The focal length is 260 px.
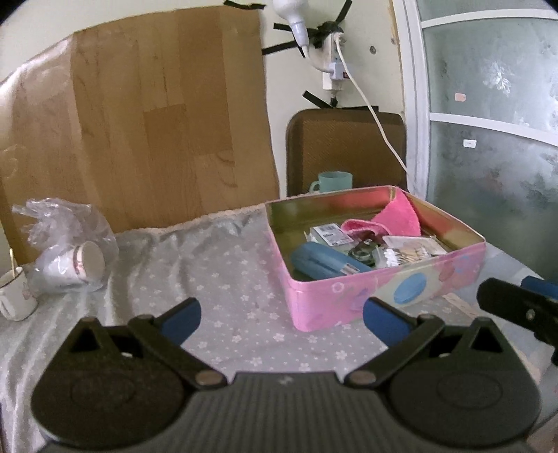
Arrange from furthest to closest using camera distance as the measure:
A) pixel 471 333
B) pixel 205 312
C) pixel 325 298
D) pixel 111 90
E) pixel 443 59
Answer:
pixel 443 59
pixel 111 90
pixel 205 312
pixel 325 298
pixel 471 333

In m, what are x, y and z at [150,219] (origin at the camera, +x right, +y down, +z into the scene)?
(-0.295, -0.043, 0.513)

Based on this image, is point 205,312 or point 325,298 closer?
point 325,298

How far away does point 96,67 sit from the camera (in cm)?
32.0

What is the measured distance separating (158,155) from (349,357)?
0.489 meters

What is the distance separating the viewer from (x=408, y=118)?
0.609m

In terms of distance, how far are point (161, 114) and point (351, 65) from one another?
0.455 m

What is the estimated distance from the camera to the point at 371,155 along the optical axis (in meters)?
0.606

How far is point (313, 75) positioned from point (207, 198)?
1.211ft

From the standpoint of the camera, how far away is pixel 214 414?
0.144ft

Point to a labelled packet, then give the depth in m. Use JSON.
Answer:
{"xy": [330, 235], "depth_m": 0.434}

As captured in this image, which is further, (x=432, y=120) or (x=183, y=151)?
(x=432, y=120)

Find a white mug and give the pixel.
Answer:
(16,296)

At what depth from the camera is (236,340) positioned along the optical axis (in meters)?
0.280

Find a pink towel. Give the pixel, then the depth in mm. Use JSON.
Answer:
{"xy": [398, 218], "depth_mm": 495}

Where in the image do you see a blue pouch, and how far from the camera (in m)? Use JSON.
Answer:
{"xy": [324, 265], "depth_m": 0.349}

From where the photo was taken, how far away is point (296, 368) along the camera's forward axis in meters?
0.240

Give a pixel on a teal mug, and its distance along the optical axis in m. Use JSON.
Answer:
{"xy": [335, 181], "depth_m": 0.554}

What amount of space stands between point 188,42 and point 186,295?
47.5cm

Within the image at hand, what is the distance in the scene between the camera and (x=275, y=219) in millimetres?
534

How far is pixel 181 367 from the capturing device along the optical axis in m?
0.062

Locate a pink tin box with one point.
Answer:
(384, 293)

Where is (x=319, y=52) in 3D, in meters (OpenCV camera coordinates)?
(0.076, -0.420, 0.473)
